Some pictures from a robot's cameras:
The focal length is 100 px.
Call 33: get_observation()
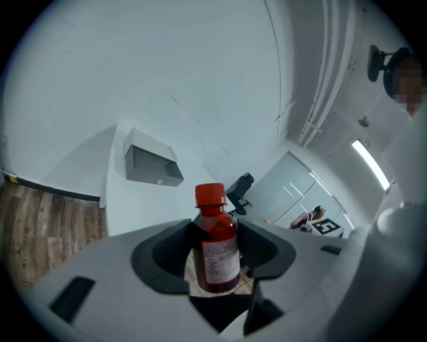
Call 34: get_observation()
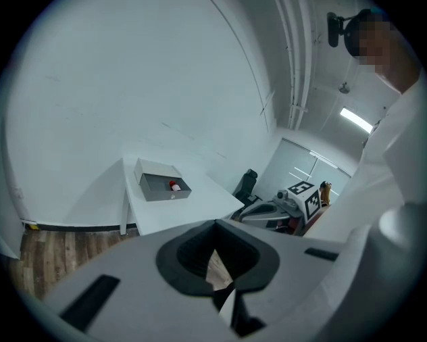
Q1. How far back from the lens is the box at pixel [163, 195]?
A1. about 36.4 cm

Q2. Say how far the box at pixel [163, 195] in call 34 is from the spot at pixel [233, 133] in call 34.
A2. about 101.5 cm

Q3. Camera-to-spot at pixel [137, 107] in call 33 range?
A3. about 38.5 cm

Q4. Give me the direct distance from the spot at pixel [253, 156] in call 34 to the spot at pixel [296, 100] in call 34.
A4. about 124.2 cm

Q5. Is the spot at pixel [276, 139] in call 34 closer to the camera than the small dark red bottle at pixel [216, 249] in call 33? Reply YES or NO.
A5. NO

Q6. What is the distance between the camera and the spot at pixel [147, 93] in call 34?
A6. about 39.8 cm

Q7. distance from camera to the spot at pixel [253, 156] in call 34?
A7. about 191.2 cm

